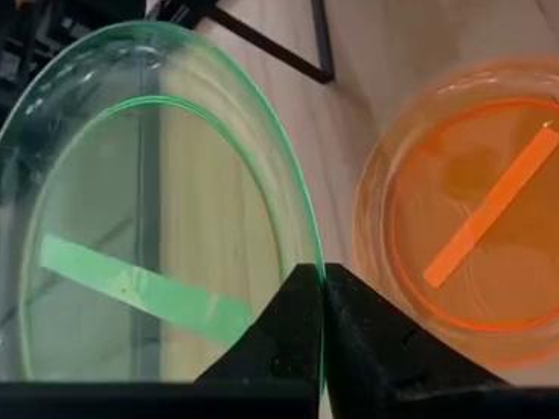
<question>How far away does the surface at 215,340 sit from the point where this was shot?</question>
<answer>134 millimeters</answer>
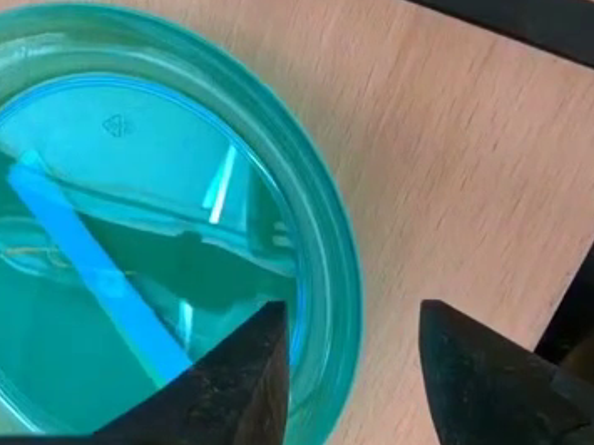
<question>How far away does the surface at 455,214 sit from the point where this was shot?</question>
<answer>155 millimeters</answer>
